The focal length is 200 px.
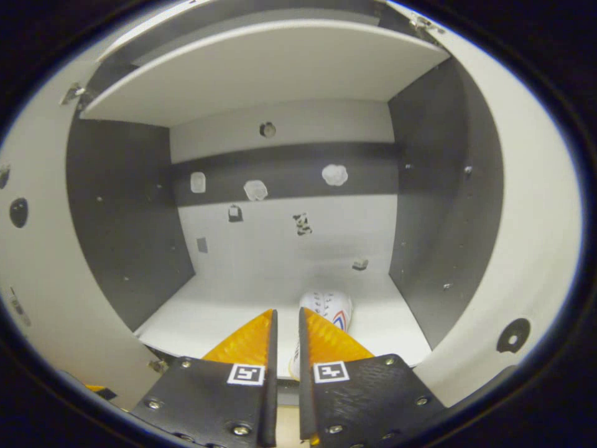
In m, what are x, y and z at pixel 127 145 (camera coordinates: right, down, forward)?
(-0.310, -0.170, 0.234)

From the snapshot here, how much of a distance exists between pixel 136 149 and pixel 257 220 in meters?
0.314

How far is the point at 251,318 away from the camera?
0.307m

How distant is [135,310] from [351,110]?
0.611 m

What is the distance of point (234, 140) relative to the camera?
0.372 meters

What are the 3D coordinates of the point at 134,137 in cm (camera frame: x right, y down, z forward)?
(-31.0, -19.6, 24.9)

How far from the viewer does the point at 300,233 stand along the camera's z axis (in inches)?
16.54

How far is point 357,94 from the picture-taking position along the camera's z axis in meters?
0.300

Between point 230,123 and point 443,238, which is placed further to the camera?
point 230,123

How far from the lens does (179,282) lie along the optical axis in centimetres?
38.9

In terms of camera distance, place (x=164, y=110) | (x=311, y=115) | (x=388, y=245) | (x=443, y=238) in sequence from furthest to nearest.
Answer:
(x=388, y=245) → (x=311, y=115) → (x=164, y=110) → (x=443, y=238)

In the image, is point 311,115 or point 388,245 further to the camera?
point 388,245

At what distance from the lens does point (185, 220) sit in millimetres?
424

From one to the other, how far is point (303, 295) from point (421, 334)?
0.747 feet

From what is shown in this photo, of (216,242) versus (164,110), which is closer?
(164,110)

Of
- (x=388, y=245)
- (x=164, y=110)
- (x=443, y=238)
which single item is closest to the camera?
(x=443, y=238)

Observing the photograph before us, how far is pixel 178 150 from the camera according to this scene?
1.223ft

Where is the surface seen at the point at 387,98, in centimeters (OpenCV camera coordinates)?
(18.9, -29.2, 30.1)

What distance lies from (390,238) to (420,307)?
0.194m

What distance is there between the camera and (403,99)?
24.7 cm

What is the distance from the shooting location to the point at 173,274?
37.7cm

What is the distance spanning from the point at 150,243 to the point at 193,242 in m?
0.132

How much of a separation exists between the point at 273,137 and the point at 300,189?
13.6cm
